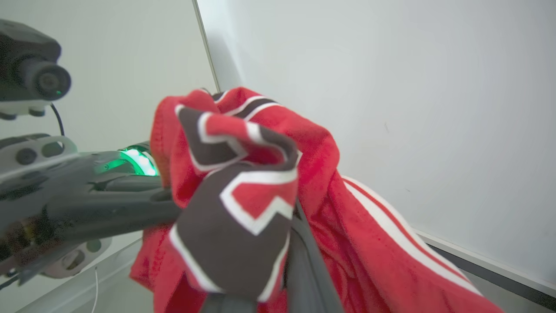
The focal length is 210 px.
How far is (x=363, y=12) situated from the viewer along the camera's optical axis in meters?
0.478

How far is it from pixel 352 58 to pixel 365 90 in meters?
0.089

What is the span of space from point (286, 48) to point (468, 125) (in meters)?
0.561

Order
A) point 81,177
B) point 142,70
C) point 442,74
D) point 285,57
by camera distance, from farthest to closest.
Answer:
point 285,57 > point 142,70 > point 442,74 > point 81,177

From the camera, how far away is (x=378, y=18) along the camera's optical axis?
1.514 feet

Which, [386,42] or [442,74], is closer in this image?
[442,74]

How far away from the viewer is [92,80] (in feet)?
1.518

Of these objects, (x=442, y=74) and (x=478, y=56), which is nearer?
(x=478, y=56)

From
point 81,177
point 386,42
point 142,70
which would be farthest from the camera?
point 142,70

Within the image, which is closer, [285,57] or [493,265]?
[493,265]

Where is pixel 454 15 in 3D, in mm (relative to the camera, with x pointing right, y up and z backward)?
(324, 288, -362)

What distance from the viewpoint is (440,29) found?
0.387 meters

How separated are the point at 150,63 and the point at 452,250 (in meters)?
0.943

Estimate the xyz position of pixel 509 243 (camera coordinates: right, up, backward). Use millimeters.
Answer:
(529, -160, -447)

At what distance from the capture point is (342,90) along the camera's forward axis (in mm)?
617

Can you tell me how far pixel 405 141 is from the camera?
1.768ft

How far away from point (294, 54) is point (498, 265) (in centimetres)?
80.4

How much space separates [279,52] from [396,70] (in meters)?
0.415

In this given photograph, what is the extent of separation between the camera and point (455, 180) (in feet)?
1.593

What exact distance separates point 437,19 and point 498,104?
0.642ft

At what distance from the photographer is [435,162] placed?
1.648 feet

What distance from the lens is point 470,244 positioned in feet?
1.699

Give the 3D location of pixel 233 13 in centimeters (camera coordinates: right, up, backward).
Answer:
(-17.2, 63.7, -83.0)
